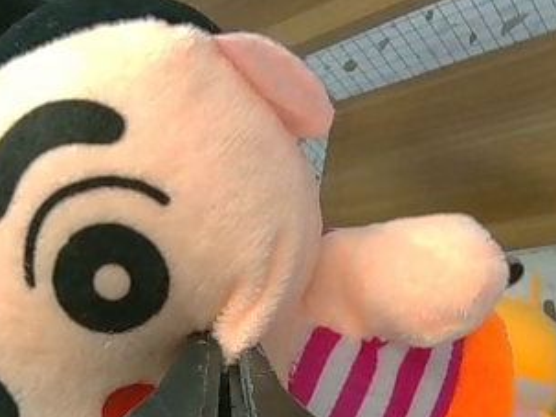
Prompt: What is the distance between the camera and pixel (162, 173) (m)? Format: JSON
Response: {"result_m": 0.124}

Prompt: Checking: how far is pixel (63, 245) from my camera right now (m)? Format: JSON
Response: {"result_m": 0.122}

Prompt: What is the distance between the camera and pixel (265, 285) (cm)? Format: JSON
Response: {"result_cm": 13.0}

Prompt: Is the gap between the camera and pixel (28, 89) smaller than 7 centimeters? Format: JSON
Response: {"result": false}

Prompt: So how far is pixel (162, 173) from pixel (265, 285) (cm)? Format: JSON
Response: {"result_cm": 2.7}

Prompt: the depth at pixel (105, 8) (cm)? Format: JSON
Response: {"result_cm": 14.0}

